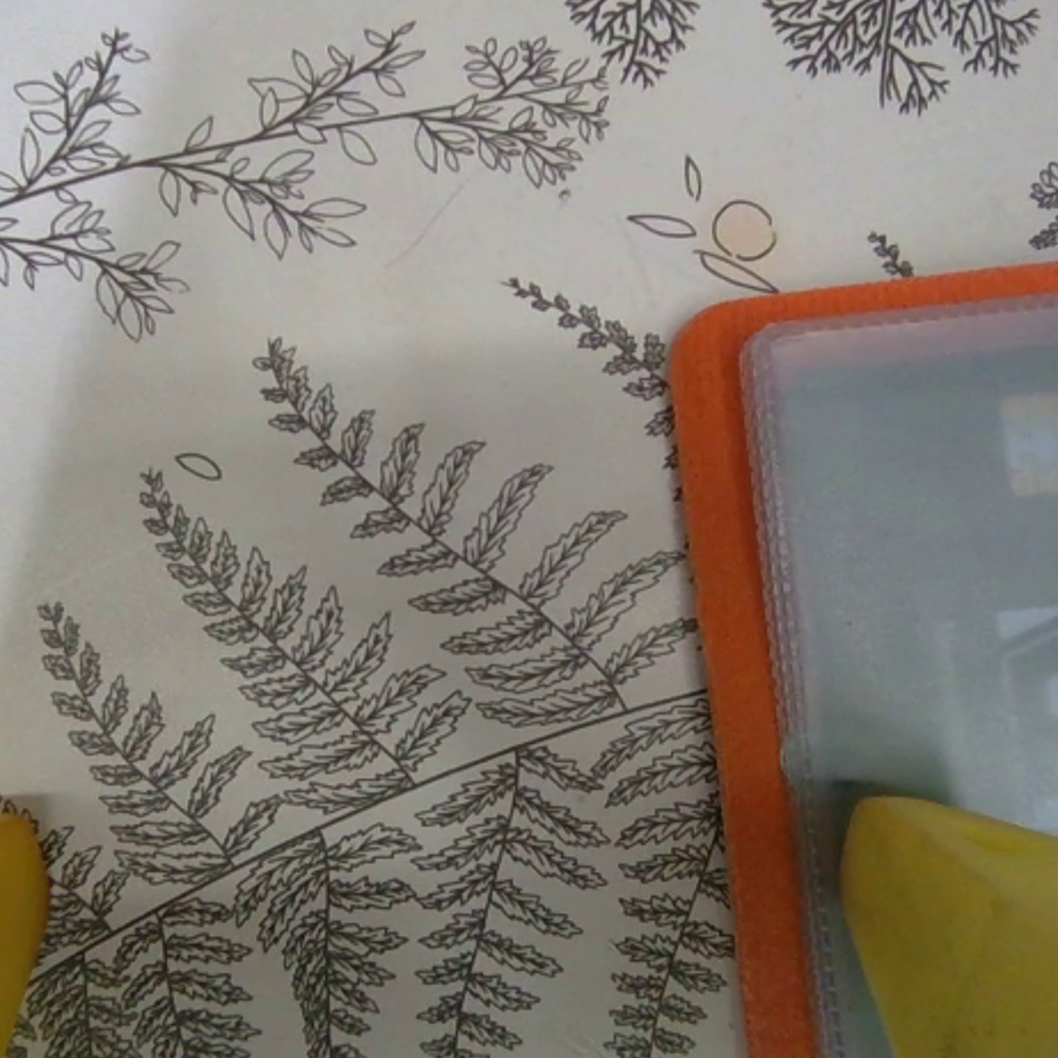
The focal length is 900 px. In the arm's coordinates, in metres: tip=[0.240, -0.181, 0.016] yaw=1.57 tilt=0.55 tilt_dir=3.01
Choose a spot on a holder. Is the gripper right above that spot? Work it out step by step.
Holder: pixel (933, 548)
Spot straight below the gripper: (436, 842)
Gap right in the picture ≈ 0.055 m
Gap up in the picture ≈ 0.031 m
Picture right, in the arm's axes = (cos(yaw), sin(yaw)) = (cos(1.57), sin(1.57)) = (0.001, 1.000)
Picture up, in the arm's axes = (-sin(yaw), cos(yaw)) = (-1.000, 0.001)
Move = gap right · picture right + gap up · picture up = 0.055 · (0.001, 1.000) + 0.031 · (-1.000, 0.001) = (-0.031, 0.055) m
Goal = tip + move = (0.240, -0.181) + (-0.031, 0.055) = (0.209, -0.126) m
Length of the move = √((-0.031)² + 0.055²) = 0.063 m
Lined up (within 0.02 m)? 0.063 ≥ 0.02, so no
